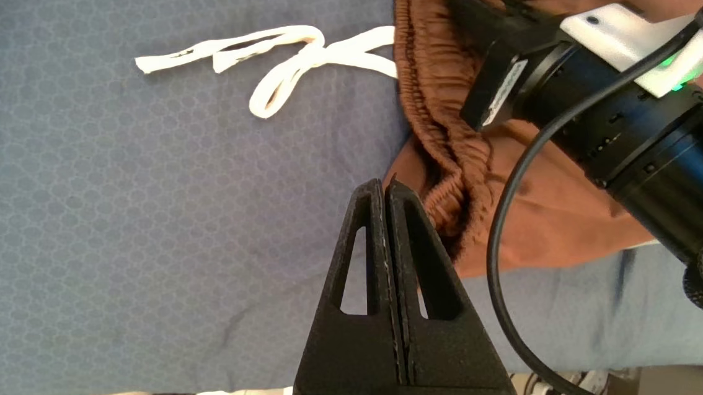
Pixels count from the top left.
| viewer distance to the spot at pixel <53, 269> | 22.1 cm |
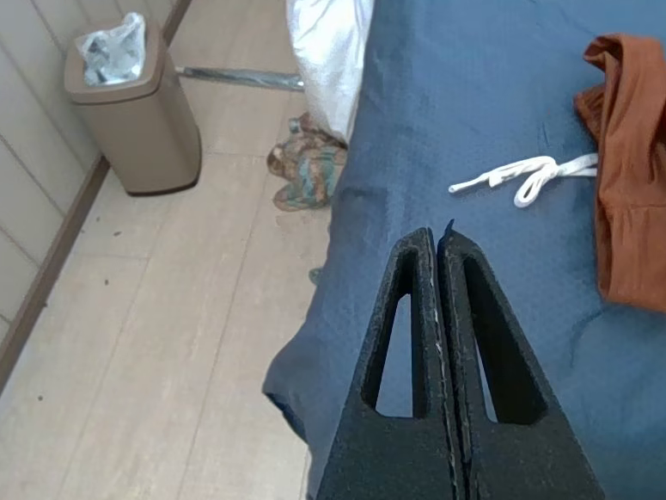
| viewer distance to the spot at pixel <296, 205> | 128.5 cm |
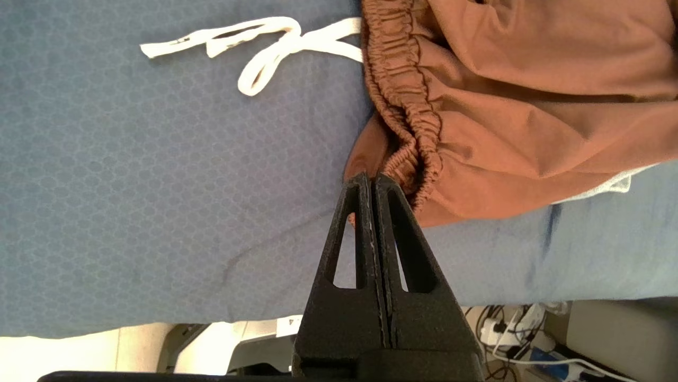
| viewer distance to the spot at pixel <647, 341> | 81.2 cm |
